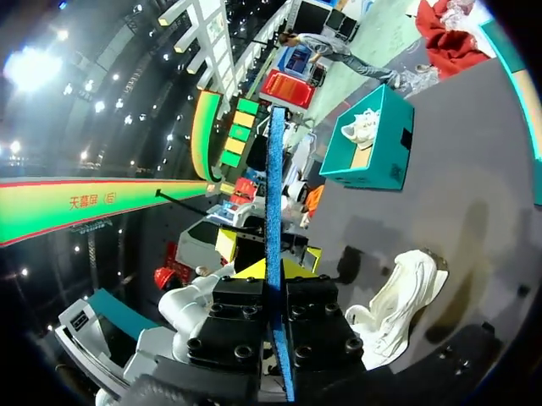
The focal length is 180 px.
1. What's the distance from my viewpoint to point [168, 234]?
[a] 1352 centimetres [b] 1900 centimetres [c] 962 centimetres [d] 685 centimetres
d
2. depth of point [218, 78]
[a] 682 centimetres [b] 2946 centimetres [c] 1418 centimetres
a
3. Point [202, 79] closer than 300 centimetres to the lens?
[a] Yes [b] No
b
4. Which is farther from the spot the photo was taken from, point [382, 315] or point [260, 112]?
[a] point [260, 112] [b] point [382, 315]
a
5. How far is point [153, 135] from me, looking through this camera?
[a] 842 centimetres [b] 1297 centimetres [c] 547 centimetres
c
